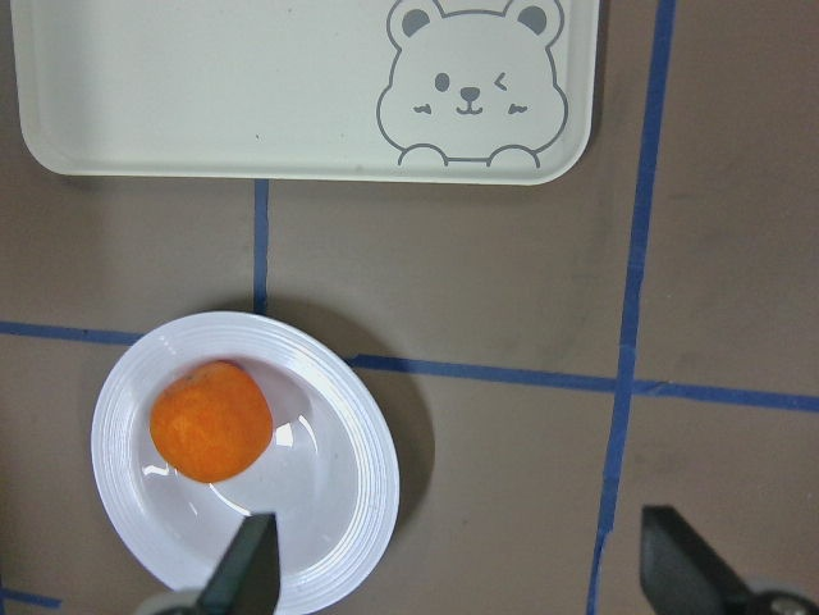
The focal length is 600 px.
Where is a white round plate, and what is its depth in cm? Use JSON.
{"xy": [325, 474], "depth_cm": 42.1}
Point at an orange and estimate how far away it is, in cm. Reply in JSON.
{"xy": [211, 419], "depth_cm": 36.1}
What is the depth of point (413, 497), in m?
0.418
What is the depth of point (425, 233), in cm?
38.2
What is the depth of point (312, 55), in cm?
37.2
